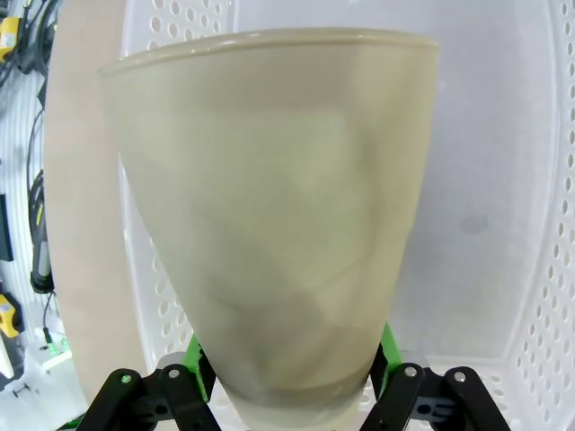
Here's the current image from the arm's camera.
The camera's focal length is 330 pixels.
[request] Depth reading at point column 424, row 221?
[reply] 6.4 inches
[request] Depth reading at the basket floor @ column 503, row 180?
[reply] 5.7 inches
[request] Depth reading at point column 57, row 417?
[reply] 15.1 inches
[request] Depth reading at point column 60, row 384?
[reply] 16.2 inches
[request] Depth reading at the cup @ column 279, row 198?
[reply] 2.2 inches
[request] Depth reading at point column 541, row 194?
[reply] 5.5 inches
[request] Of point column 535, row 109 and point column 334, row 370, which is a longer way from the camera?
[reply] point column 535, row 109
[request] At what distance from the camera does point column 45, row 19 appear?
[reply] 13.4 inches
